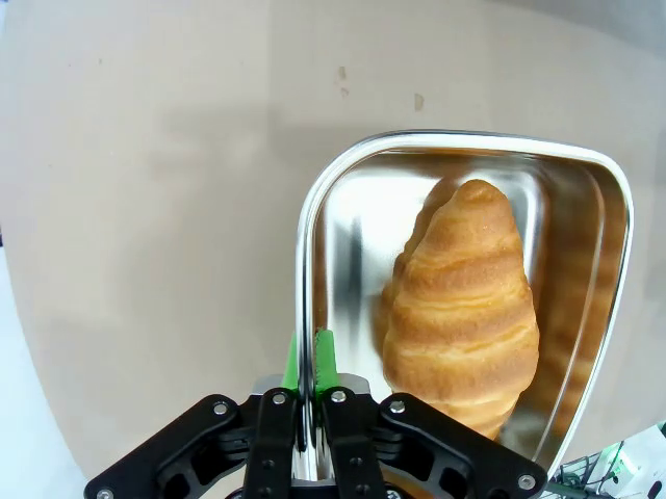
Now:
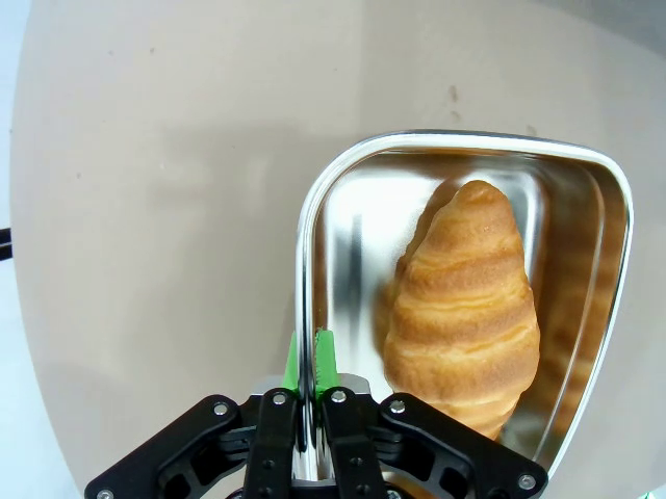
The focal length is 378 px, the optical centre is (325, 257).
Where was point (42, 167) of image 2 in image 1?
[21, 163]
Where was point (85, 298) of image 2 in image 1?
[61, 267]
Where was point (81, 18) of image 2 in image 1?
[43, 38]
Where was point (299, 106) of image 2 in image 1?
[213, 97]
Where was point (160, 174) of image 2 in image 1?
[112, 160]
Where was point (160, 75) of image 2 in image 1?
[107, 81]
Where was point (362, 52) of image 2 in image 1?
[263, 47]
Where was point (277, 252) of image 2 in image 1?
[204, 215]
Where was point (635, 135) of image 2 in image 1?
[534, 93]
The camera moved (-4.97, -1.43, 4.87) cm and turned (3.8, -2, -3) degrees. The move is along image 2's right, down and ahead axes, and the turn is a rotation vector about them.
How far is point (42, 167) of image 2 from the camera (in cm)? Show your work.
Match in image 1: (21, 163)
Lens distortion: too large to triangulate
Depth by eye ≈ 21.0 cm
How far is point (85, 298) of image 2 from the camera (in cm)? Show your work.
Match in image 1: (61, 267)
Lens distortion: too large to triangulate
Depth by eye ≈ 22.7 cm
